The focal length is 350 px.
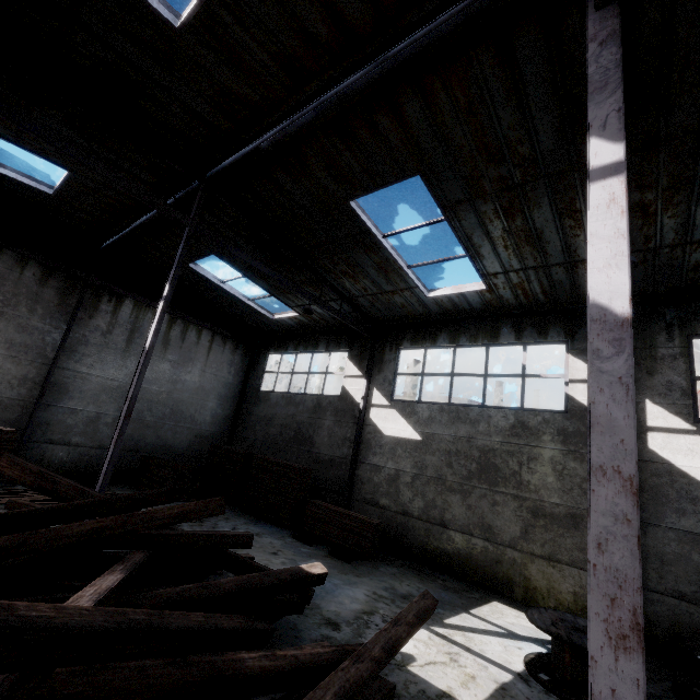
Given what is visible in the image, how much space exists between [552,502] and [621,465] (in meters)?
8.23

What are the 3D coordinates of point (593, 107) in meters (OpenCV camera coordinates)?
(2.09, -2.08, 3.01)

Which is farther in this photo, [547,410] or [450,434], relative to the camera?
[450,434]

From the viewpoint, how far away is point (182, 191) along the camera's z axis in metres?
9.51

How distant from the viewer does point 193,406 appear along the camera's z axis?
16.5 metres

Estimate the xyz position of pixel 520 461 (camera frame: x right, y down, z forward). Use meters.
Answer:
(4.69, 3.06, 9.66)

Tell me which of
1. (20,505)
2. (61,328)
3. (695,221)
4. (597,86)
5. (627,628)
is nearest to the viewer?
(627,628)

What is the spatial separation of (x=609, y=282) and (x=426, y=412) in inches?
382

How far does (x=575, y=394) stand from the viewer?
934cm

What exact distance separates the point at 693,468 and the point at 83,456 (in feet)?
60.5

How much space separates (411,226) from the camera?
8789 mm

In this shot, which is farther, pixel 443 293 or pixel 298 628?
pixel 443 293

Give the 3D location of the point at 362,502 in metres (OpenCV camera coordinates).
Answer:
(0.44, 5.33, 12.23)

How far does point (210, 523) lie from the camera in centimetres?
1066

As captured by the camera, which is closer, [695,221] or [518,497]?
[695,221]

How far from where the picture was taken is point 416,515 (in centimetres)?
1094

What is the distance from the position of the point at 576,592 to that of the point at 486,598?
2036mm

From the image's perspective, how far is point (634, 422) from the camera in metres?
2.17

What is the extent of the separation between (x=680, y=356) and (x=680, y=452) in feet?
7.36

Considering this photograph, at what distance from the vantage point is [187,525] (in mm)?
10031

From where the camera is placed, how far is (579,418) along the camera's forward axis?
9133mm

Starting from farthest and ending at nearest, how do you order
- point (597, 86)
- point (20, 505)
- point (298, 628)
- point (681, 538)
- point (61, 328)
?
point (61, 328) > point (20, 505) > point (681, 538) > point (298, 628) > point (597, 86)

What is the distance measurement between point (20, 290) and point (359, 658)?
15056 mm
